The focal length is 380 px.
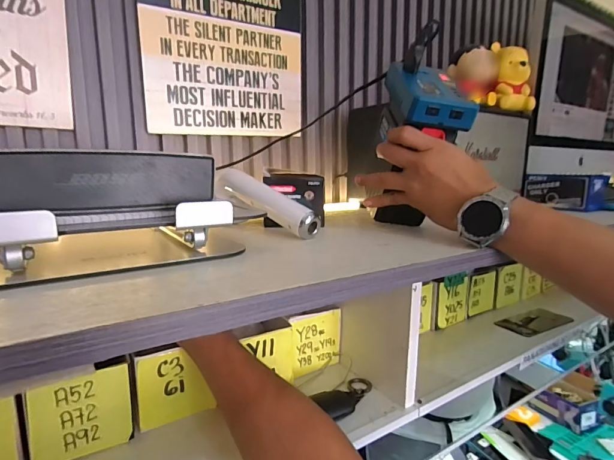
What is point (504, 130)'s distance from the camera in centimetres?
69.1

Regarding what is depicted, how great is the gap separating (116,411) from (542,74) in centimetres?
92.6

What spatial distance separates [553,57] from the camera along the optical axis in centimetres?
76.1

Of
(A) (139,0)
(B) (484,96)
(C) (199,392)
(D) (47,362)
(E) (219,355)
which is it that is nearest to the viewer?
(D) (47,362)

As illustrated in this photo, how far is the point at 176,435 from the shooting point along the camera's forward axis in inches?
16.90

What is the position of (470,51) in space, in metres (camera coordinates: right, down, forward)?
(0.283, -0.310, 0.651)

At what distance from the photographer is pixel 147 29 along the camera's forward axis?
548mm

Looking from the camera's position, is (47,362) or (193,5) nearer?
(47,362)

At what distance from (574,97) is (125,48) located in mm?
967

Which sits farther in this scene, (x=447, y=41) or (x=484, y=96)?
(x=447, y=41)

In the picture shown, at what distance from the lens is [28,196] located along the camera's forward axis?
276 mm

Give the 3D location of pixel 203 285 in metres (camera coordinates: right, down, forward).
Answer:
(-0.073, 0.039, 0.267)

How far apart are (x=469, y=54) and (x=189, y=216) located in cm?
58.5

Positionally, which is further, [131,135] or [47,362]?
[131,135]

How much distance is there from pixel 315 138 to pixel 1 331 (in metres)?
0.638

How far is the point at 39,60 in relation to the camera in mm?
489

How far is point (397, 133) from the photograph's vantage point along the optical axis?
420 mm

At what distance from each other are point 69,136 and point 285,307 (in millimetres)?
469

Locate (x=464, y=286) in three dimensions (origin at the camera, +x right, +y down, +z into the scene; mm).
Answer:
(303, 108, 724)

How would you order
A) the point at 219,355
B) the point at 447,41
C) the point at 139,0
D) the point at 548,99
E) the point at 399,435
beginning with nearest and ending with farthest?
the point at 219,355, the point at 139,0, the point at 548,99, the point at 447,41, the point at 399,435

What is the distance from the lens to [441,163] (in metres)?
0.409

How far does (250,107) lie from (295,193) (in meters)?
0.240

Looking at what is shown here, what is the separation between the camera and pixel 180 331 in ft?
0.715
